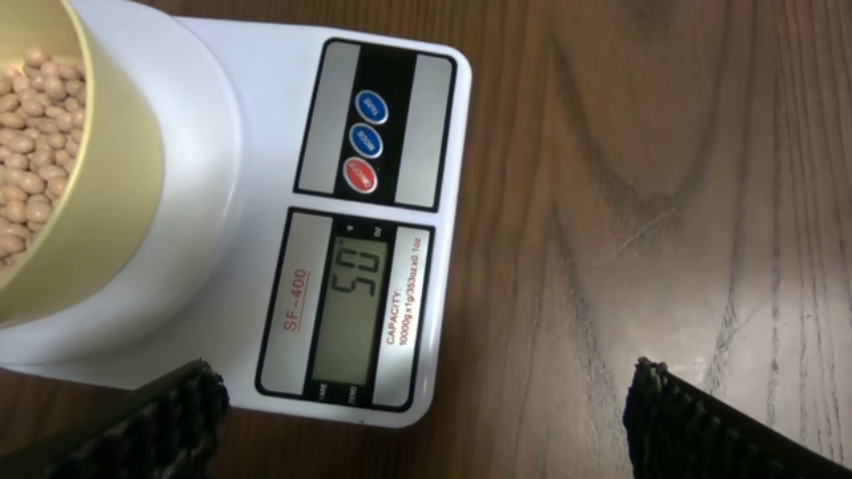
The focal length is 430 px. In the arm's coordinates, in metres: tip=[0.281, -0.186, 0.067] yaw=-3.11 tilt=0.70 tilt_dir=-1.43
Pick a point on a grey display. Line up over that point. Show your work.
Grey display: at (360, 258)
Where the gripper would land: (444, 373)
Error right in the image ≈ -0.030 m
Error up in the image ≈ 0.041 m
Image right, in the arm's axes = (cos(yaw), sin(yaw)) = (cos(-3.11), sin(-3.11)) = (-1.000, -0.032)
Image up, in the arm's axes = (-sin(yaw), cos(yaw)) = (0.032, -1.000)
Move = error right × image right + error up × image up = -0.030 × (-1.000, -0.032) + 0.041 × (0.032, -1.000) = (0.031, -0.040) m
New position = tip + move = (0.281, -0.186) + (0.031, -0.040) = (0.312, -0.226) m
Distance to move = √(0.031² + (-0.040)²) = 0.051 m
Lined up to begin with (within 0.02 m)? 0.051 ≥ 0.02, so no
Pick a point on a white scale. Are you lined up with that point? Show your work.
White scale: at (280, 284)
Where the gripper would land: (444, 373)
Error right in the image ≈ -0.058 m
Error up in the image ≈ 0.031 m
Image right, in the arm's axes = (cos(yaw), sin(yaw)) = (cos(-3.11), sin(-3.11)) = (-1.000, -0.032)
Image up, in the arm's axes = (-sin(yaw), cos(yaw)) = (0.032, -1.000)
Move = error right × image right + error up × image up = -0.058 × (-1.000, -0.032) + 0.031 × (0.032, -1.000) = (0.059, -0.029) m
New position = tip + move = (0.281, -0.186) + (0.059, -0.029) = (0.340, -0.215) m
Distance to move = √(0.059² + (-0.029)²) = 0.066 m
Lined up (within 0.02 m)? 0.066 ≥ 0.02, so no
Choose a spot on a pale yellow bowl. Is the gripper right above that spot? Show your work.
Pale yellow bowl: at (89, 238)
Where the gripper would land: (444, 373)
Error right in the image ≈ -0.092 m
Error up in the image ≈ 0.037 m
Image right, in the arm's axes = (cos(yaw), sin(yaw)) = (cos(-3.11), sin(-3.11)) = (-1.000, -0.032)
Image up, in the arm's axes = (-sin(yaw), cos(yaw)) = (0.032, -1.000)
Move = error right × image right + error up × image up = -0.092 × (-1.000, -0.032) + 0.037 × (0.032, -1.000) = (0.093, -0.034) m
New position = tip + move = (0.281, -0.186) + (0.093, -0.034) = (0.374, -0.220) m
Distance to move = √(0.093² + (-0.034)²) = 0.099 m
Lined up (within 0.02 m)? 0.099 ≥ 0.02, so no
